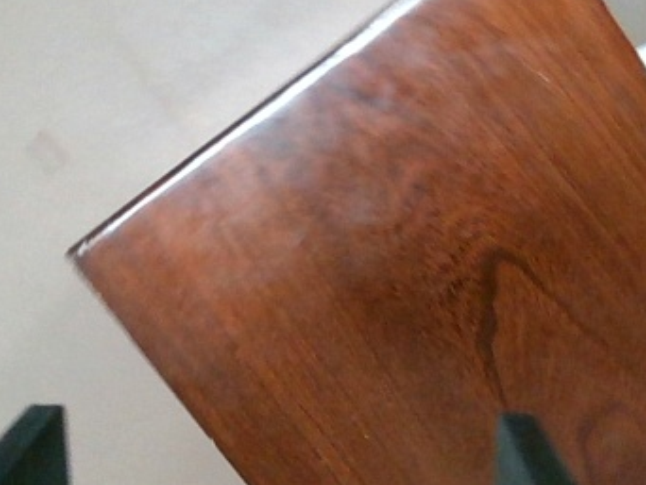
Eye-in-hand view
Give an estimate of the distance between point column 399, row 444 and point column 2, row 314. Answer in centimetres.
approximately 35.6 centimetres
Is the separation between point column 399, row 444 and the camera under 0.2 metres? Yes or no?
no
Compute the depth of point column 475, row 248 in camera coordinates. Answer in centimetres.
approximately 32.8 centimetres
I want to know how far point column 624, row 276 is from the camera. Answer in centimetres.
approximately 33.1 centimetres
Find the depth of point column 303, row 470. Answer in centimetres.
approximately 35.2 centimetres
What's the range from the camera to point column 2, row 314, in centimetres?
approximately 56.1 centimetres
